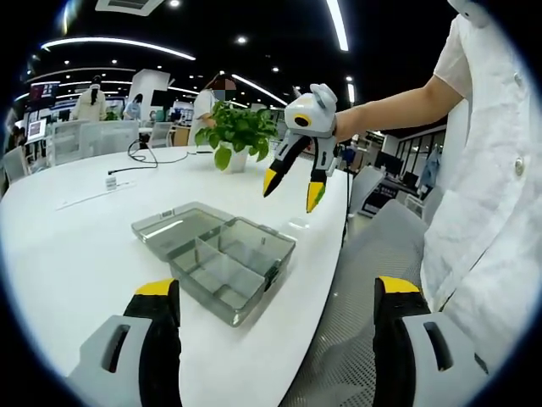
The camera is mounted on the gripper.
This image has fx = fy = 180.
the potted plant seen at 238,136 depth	67.3 cm
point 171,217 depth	29.7 cm
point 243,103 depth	517.1 cm
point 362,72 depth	286.9 cm
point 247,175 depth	78.1 cm
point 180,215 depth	31.3 cm
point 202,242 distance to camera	22.2 cm
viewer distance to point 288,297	22.9 cm
